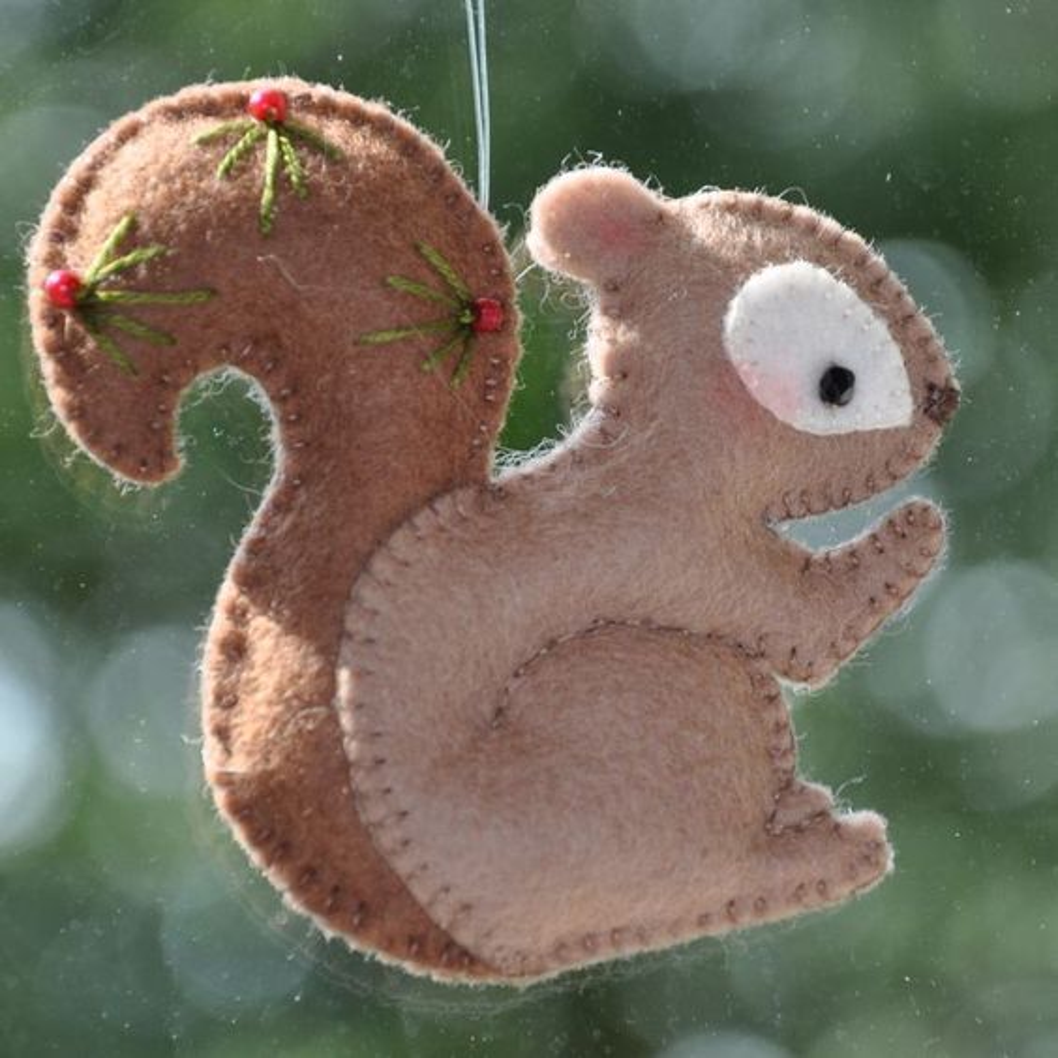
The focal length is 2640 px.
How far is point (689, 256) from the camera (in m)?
0.271
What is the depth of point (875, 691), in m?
0.351
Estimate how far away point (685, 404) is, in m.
0.268
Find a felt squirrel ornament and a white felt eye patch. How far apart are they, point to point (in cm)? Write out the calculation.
Felt squirrel ornament: at (531, 589), depth ~ 26.4 cm
White felt eye patch: at (816, 351), depth ~ 26.7 cm
Difference in the image plane ~ 3.8 cm
Depth difference = 26.7 - 26.4 = 0.3 cm
Total distance = sqrt(difference in the image plane**2 + depth difference**2) = sqrt(3.8**2 + 0.3**2) = 3.8 cm
